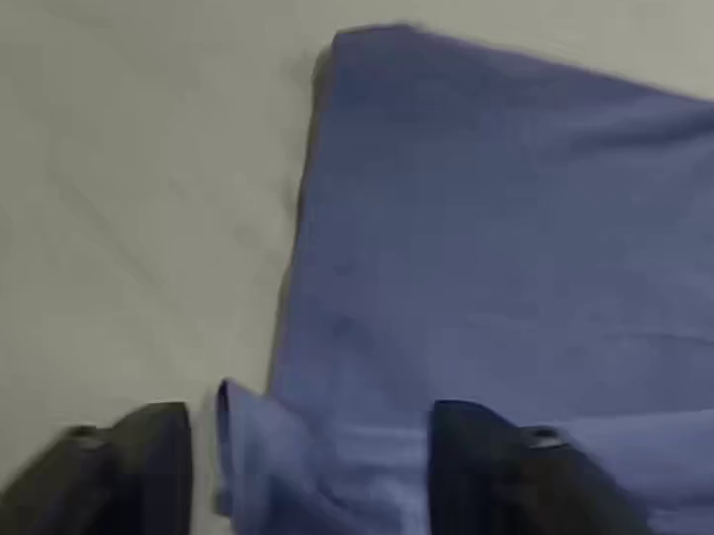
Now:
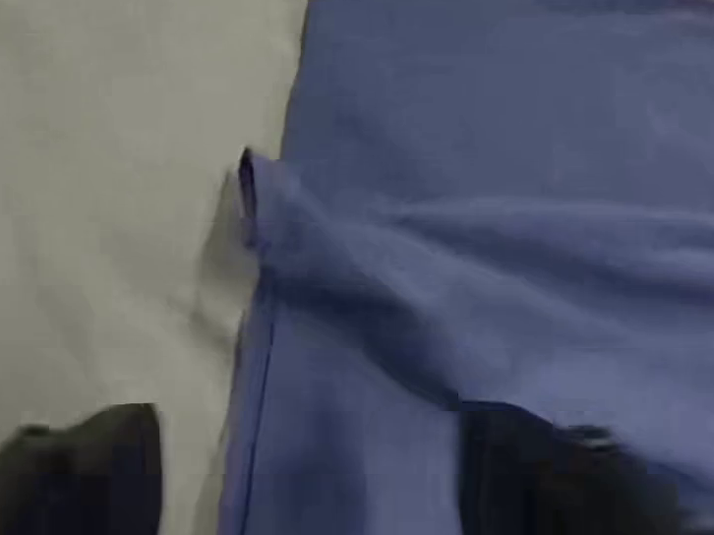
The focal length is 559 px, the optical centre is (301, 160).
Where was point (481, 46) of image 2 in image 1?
[500, 202]
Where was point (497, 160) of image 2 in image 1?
[515, 342]
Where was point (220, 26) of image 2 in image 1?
[209, 183]
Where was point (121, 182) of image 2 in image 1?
[94, 377]
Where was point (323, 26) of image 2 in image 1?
[324, 184]
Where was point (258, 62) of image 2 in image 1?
[250, 231]
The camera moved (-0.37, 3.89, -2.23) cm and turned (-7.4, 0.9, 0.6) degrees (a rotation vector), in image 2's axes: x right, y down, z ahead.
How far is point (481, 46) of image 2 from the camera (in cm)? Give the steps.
In image 1: (500, 202)
Lens distortion: too large to triangulate
Estimated depth ≈ 24.0 cm
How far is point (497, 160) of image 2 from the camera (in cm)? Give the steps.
In image 1: (515, 342)
Lens distortion: too large to triangulate
Estimated depth ≈ 21.0 cm
